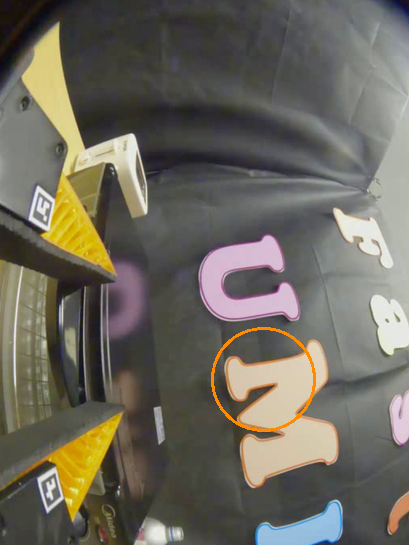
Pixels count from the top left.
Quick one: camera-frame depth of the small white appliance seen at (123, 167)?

474 mm

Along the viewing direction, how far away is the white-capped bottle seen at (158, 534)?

242 mm

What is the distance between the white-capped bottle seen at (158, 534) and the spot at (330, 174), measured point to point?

1364 mm

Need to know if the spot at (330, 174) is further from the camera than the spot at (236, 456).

yep

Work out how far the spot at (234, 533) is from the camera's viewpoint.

406 mm

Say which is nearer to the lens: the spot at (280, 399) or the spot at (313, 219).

the spot at (280, 399)

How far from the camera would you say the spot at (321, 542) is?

352 mm

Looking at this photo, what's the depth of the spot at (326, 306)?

713 mm

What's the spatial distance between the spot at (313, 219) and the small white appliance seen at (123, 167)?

764 mm

